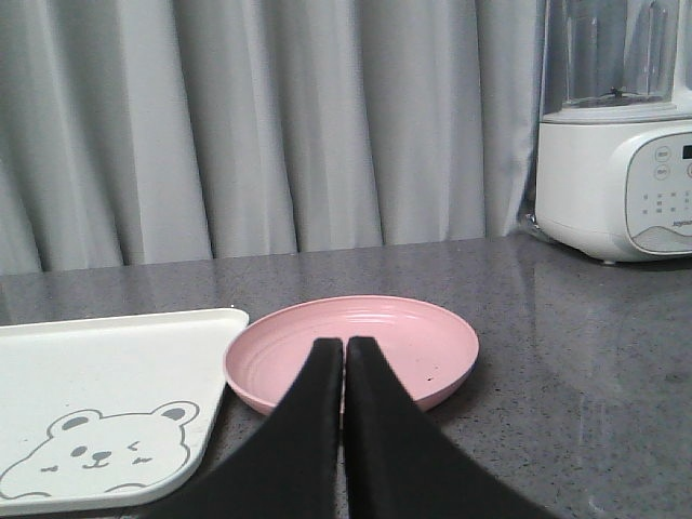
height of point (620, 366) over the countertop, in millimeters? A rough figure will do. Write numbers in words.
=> zero millimetres
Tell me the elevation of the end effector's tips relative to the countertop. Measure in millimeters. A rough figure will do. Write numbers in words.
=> one hundred fifty-two millimetres
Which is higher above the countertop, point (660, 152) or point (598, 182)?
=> point (660, 152)
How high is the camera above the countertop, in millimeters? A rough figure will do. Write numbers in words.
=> two hundred twelve millimetres
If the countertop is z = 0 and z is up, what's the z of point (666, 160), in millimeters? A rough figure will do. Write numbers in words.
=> one hundred twenty-six millimetres
